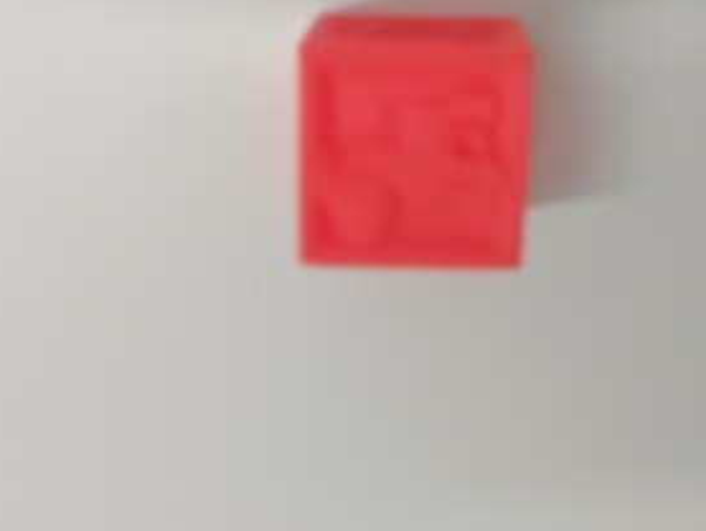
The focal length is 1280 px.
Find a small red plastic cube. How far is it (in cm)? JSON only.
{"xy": [415, 141], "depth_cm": 30.0}
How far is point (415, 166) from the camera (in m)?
0.301
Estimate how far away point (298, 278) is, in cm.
36.2
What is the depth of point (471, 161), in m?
0.300
